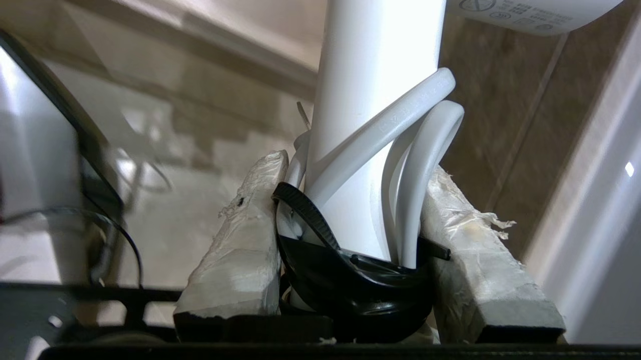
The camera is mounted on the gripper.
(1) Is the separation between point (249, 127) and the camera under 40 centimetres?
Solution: Nope.
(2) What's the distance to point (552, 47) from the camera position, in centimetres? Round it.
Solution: 37 centimetres.
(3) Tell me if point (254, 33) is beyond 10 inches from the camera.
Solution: Yep.
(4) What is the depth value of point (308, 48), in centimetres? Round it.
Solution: 52 centimetres.
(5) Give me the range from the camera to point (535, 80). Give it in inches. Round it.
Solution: 15 inches.
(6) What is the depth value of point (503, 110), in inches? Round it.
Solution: 16 inches.
